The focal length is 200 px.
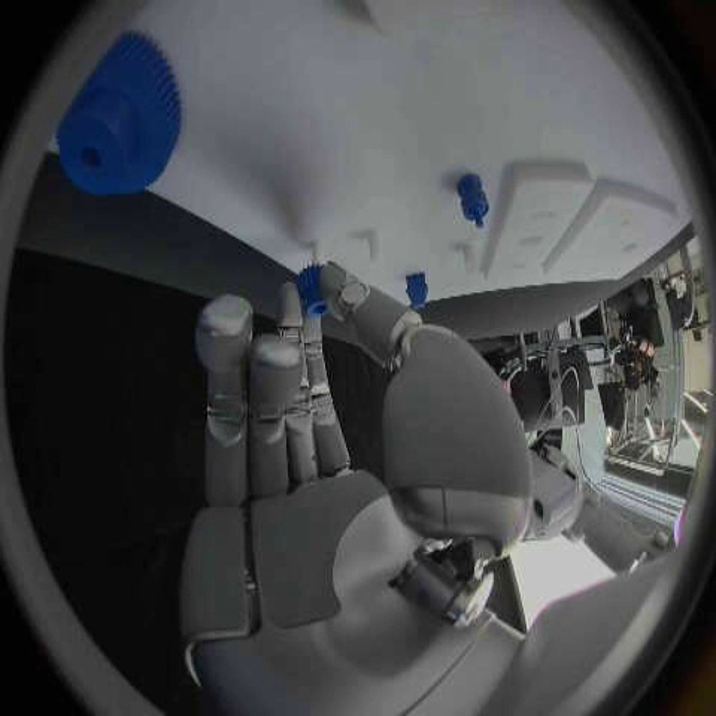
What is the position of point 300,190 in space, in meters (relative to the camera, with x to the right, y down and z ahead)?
(-0.027, -0.069, 0.088)

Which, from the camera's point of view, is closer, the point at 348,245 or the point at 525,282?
the point at 348,245

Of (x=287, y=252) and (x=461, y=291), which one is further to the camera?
(x=461, y=291)

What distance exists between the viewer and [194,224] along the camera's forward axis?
0.314 ft

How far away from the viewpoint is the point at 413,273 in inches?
7.07

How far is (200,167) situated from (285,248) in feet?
0.256

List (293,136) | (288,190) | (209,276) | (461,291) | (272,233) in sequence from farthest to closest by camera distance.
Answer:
(461,291)
(209,276)
(272,233)
(288,190)
(293,136)

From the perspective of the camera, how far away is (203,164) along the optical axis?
6.0cm

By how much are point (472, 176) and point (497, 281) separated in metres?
0.145

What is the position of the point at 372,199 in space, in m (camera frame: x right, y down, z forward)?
(0.011, -0.069, 0.097)

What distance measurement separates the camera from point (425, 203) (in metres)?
0.098

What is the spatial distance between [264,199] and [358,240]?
0.223 ft

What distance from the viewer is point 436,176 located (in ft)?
0.262

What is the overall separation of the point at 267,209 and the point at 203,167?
0.137 ft

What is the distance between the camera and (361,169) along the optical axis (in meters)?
0.079

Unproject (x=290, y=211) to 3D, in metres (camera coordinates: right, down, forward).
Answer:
(-0.036, -0.068, 0.101)

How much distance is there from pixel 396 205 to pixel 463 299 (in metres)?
0.205

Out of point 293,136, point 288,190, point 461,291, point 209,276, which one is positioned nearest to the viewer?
point 293,136

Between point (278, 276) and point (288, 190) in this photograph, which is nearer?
point (288, 190)

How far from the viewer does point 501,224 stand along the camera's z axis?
0.094 meters

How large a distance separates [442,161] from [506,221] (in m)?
0.056

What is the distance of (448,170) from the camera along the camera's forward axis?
0.247ft

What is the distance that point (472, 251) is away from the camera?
0.131m
